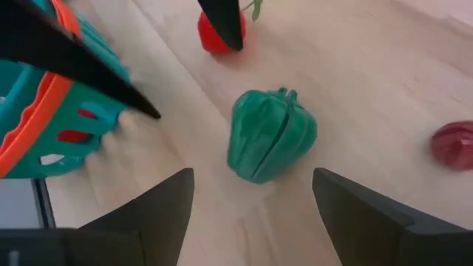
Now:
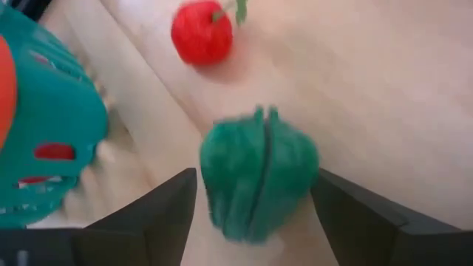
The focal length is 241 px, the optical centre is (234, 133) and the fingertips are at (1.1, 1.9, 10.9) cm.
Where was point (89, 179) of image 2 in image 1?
[111, 143]
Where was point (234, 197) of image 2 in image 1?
[251, 148]
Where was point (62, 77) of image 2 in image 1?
[99, 48]
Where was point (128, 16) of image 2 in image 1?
[153, 6]
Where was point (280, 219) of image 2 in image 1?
[280, 170]
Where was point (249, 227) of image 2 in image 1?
[256, 172]
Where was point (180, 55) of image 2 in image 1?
[203, 44]
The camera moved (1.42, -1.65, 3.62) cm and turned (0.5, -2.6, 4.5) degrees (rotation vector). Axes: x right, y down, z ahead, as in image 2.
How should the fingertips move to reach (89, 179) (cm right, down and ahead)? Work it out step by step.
Same point in image 1: (111, 143)
Lens distortion: small
With the camera's turn undone = (111, 143) rotated by (-0.5, 2.6, -4.5) degrees = (126, 154)
Parallax in x = 126 - 89 = 37 px
Pixels from centre = 126 - 234 = -108 px
Depth = (focal length × move right - pixels from centre × move ahead) / parallax = (241 × 1.42 - (-108) × 3.62) / 37 = (342.22 - (-390.96)) / 37 = 733.18 / 37 = 19.8 cm
Right of the camera ≈ -12.1 cm
Down from the camera ≈ 3.8 cm
Offset = (right, down, depth) - fingertips = (-12.1, 3.8, 19.8) - (1.1, 1.9, 10.9) = (-13.2, 1.9, 8.9) cm
Between the fingers? no
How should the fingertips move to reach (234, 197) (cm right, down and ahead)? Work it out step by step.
Same point in image 1: (251, 148)
Lens distortion: small
With the camera's turn undone = (251, 148) rotated by (-0.5, 2.6, -4.5) degrees = (263, 148)
Parallax in y = 148 - 197 = -49 px
Pixels from centre = 148 - 133 = 15 px
Depth = (focal length × move down - pixels from centre × move ahead) / parallax = (241 × (-1.65) - 15 × 3.62) / (-49) = (-397.65 - 54.3) / (-49) = -451.95 / (-49) = 9.2 cm
Right of the camera = (x - centre x) × depth / focal length = (234 - 234) × 9.2 / 241 = 0.0 cm
Down from the camera = (y - centre y) × depth / focal length = (197 - 133) × 9.2 / 241 = 2.4 cm
Offset = (right, down, depth) - fingertips = (0.0, 2.4, 9.2) - (1.1, 1.9, 10.9) = (-1.1, 0.5, -1.7) cm
Between the fingers? yes
